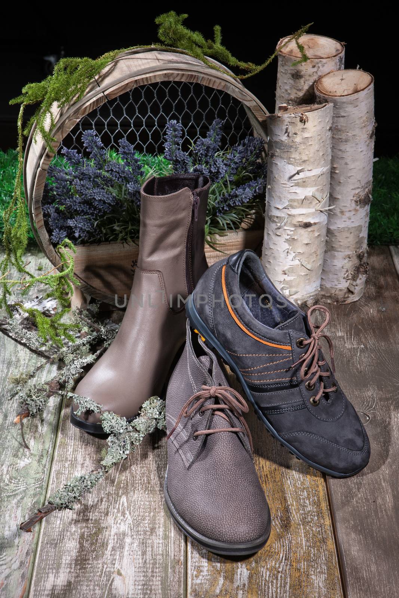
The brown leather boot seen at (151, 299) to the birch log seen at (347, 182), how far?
Roughly 11 inches.
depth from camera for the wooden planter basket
Roughly 34 inches.
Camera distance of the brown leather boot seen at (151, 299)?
Roughly 35 inches.
